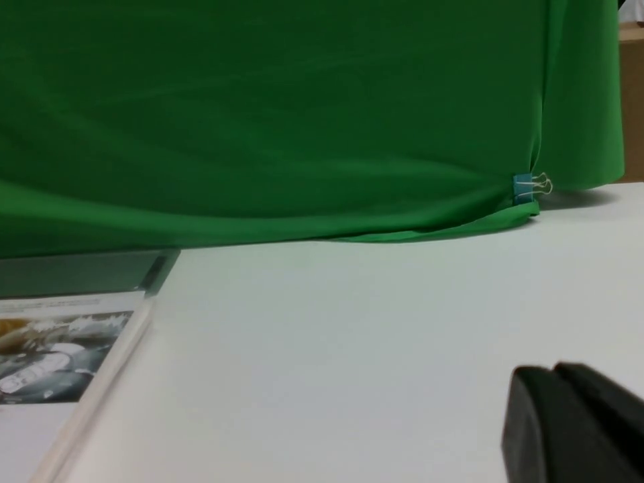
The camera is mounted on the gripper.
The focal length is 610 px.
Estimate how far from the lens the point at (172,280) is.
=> 0.594 metres.
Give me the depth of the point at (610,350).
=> 0.426 metres.
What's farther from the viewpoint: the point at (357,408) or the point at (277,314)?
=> The point at (277,314).
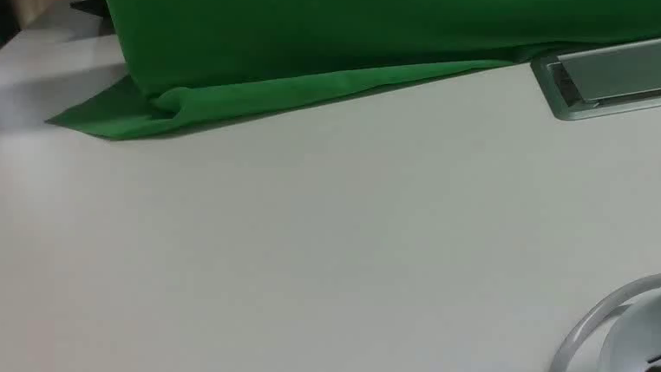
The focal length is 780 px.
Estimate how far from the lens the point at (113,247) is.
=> 0.489 metres.
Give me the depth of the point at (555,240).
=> 0.393 metres.
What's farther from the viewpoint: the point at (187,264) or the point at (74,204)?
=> The point at (74,204).
